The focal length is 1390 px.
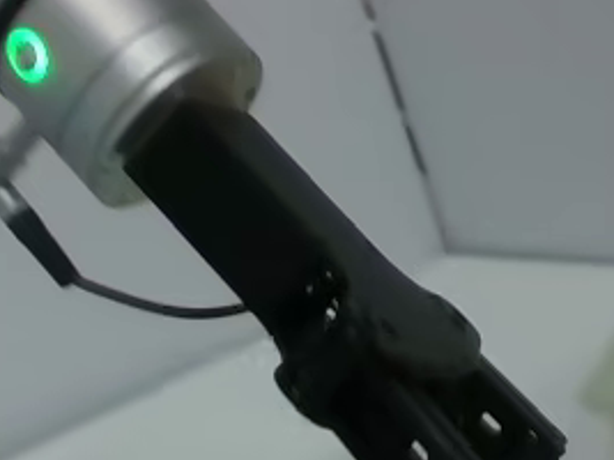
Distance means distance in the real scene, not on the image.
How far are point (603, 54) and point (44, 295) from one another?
0.39 meters

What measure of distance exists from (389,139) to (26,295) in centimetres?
28.1

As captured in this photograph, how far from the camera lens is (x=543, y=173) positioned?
0.86 metres

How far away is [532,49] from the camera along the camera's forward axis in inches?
32.49

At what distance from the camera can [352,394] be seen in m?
0.35

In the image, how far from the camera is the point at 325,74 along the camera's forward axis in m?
0.97

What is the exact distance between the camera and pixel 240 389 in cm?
84.5

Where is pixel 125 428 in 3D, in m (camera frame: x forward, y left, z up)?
(0.851, 0.112, -0.122)

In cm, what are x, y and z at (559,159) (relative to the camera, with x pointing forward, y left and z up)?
(84.1, -15.2, 4.2)

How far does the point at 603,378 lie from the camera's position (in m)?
0.49

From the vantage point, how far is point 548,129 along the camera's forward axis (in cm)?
84.2

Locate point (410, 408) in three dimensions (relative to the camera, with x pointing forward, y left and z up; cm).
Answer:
(34.5, -2.6, -4.5)

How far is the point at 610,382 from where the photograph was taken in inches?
19.32

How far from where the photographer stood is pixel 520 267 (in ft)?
2.94

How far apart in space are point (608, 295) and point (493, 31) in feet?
0.60
